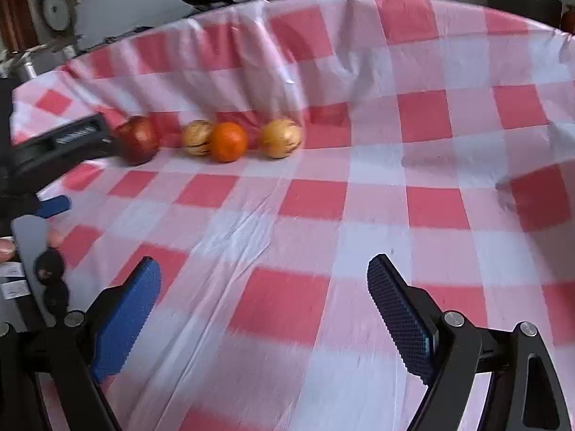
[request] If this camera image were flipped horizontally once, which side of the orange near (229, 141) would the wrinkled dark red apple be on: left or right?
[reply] right
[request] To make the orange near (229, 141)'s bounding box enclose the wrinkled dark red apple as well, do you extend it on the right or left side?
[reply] left
